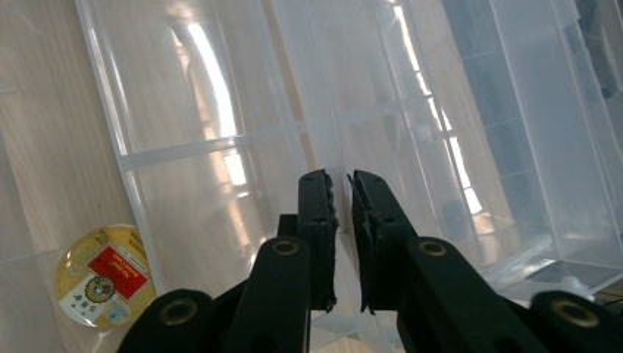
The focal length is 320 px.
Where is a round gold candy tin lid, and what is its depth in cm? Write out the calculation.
Pixel: (102, 281)
Opposite edges: (89, 234), (114, 326)
Apparent span = sqrt((114 - 89)^2 + (326 - 234)^2) = 95 px
Actual span: about 6.6 cm
Depth = focal length * actual span / apparent span = 320 * 6.6 / 95 = 22.2 cm
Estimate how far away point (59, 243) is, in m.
0.231
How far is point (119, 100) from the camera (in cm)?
25.5
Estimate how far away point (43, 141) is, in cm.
23.4
